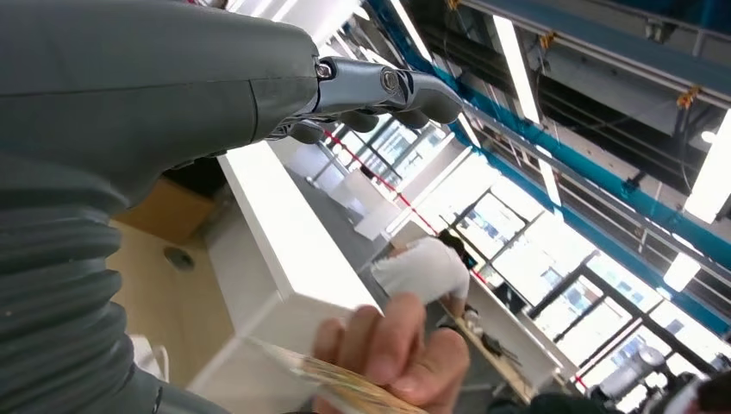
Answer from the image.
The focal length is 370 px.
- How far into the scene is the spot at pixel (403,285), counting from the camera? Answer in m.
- around 2.315m
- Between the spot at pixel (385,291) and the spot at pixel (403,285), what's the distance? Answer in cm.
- around 12.2cm
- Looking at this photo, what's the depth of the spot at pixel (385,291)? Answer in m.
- around 2.329m
